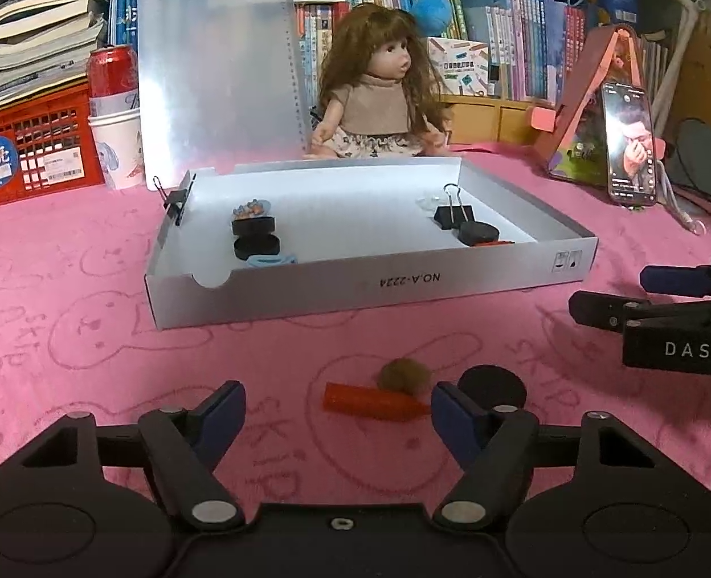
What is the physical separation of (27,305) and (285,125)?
0.40 m

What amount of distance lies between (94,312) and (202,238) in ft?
0.37

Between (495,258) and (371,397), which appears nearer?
(371,397)

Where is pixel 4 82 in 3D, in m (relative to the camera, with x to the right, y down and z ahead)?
(-0.476, -0.283, 0.377)

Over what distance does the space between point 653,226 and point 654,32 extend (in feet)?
2.08

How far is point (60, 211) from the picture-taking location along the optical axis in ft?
1.35

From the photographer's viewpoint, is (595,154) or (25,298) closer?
(25,298)

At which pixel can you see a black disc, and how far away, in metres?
(491,387), 0.189 metres

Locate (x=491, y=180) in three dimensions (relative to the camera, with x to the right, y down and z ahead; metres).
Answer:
(0.141, -0.111, 0.414)

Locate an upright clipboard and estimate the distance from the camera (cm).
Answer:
[219, 80], 49.2 cm

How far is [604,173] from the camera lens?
0.53m

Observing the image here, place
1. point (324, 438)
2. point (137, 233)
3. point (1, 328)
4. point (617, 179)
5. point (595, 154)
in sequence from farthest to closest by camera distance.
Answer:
point (595, 154) → point (617, 179) → point (137, 233) → point (1, 328) → point (324, 438)

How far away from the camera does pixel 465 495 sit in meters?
0.06

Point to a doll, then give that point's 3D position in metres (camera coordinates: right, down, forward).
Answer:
(378, 92), at (0.032, -0.267, 0.536)

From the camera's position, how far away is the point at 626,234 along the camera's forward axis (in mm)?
392

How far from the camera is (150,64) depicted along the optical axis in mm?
447

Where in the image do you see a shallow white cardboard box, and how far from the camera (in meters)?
(378,282), 0.245 meters

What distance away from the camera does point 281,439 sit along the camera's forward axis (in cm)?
16.9

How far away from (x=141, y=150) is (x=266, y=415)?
443 mm

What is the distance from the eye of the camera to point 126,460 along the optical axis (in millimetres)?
83

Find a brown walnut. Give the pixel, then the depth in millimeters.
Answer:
(404, 376), 186 millimeters

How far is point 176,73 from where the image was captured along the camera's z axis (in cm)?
46.6

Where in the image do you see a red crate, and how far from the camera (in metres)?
(3, 154), 0.434 metres
